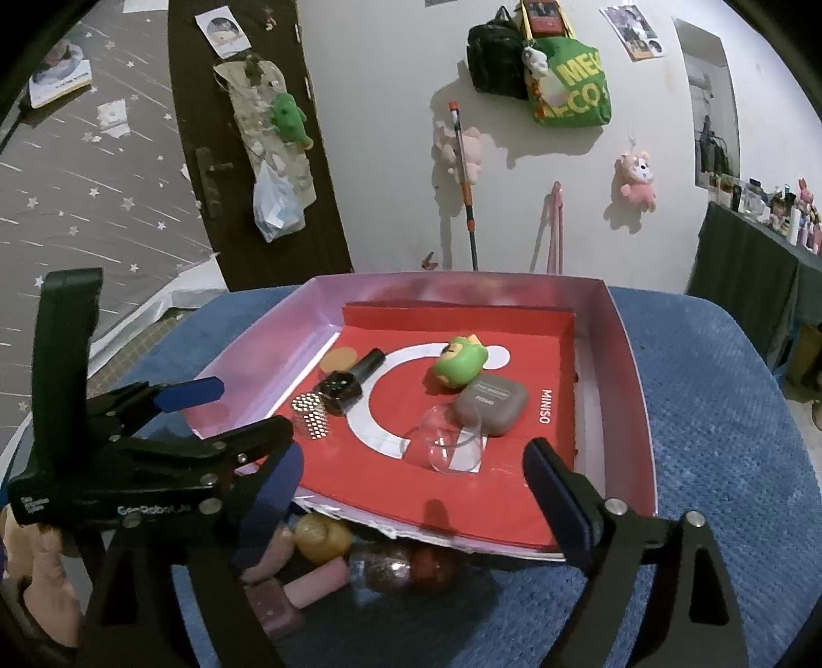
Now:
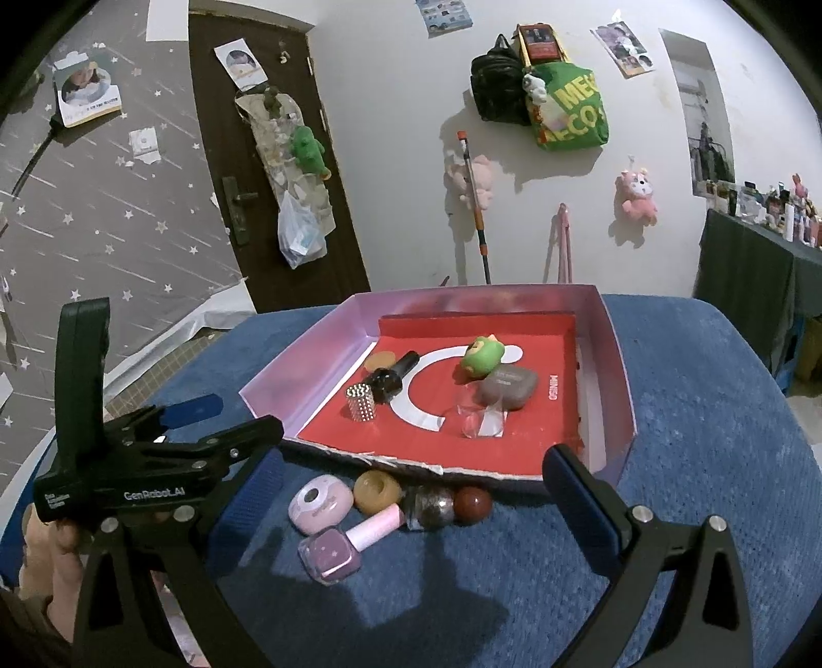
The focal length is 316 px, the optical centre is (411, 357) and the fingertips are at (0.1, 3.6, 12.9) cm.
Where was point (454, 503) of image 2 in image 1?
[411, 566]
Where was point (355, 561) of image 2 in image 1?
[294, 621]
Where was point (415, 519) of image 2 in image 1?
[363, 580]
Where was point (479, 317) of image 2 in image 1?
[460, 309]
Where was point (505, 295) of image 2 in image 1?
[492, 283]
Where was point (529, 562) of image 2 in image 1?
[499, 638]
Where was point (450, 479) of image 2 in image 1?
[406, 541]
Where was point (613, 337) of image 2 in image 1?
[626, 348]
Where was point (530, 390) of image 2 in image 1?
[517, 411]
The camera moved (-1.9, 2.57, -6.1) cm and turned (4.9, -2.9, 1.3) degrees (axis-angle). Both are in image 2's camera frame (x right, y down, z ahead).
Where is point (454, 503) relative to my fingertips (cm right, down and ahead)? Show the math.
Match in image 1: (411, 566)
Lens distortion: too large to triangulate
Depth by eye: about 18.7 cm
Right of the camera: about 2.8 cm
Down from the camera: about 9.4 cm
Offset = (right, down, depth) - fingertips = (2.8, 9.4, 18.7) - (0.1, 3.6, 12.9) = (2.7, 5.8, 5.8) cm
Is that point where the fingertips would close? no
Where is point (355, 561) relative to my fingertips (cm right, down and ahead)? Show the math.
Match in image 1: (294, 621)
Lens distortion: too large to triangulate
Depth by eye: about 16.9 cm
Right of the camera: about -3.6 cm
Down from the camera: about 13.1 cm
Offset = (right, down, depth) - fingertips = (-3.6, 13.1, 16.9) - (0.1, 3.6, 12.9) = (-3.7, 9.5, 4.0) cm
Is that point where the fingertips would close? no
